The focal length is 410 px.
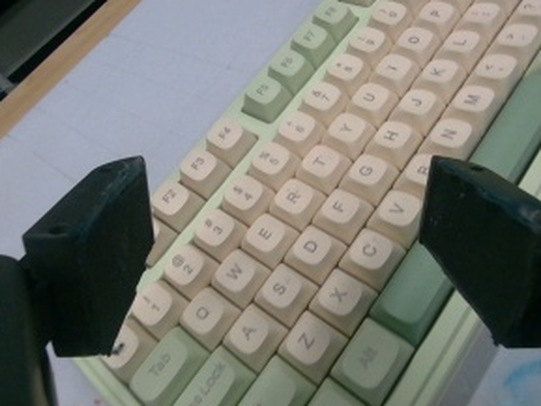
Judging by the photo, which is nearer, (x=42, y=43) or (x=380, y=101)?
(x=380, y=101)

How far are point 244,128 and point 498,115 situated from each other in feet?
0.346

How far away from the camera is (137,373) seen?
0.464 feet

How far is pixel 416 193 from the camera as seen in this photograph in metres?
0.150

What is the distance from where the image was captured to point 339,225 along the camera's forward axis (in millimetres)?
150

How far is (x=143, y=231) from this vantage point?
0.100m

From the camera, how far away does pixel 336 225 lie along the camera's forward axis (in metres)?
0.151

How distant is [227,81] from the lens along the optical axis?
0.266m

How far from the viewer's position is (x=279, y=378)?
0.419 feet

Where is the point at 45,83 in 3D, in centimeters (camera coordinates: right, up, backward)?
(-21.2, 11.3, -38.0)

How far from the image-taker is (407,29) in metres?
0.190

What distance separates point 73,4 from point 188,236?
1660 millimetres

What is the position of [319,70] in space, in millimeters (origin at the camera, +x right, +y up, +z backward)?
(23, 64, -197)

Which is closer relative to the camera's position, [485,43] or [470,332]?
[470,332]

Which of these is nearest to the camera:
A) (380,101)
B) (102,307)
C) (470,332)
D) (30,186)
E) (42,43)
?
(102,307)

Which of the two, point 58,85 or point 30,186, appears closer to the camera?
point 30,186

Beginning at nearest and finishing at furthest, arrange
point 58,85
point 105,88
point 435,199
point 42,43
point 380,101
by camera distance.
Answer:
point 435,199 < point 380,101 < point 105,88 < point 58,85 < point 42,43

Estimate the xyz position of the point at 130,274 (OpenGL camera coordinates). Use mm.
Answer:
(-32, -16, -92)

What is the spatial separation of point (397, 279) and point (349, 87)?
0.092m

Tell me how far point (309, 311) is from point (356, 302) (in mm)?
18

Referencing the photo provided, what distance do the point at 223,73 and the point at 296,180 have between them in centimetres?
13.8

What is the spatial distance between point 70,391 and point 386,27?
0.742 feet

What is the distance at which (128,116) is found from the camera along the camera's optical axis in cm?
28.1
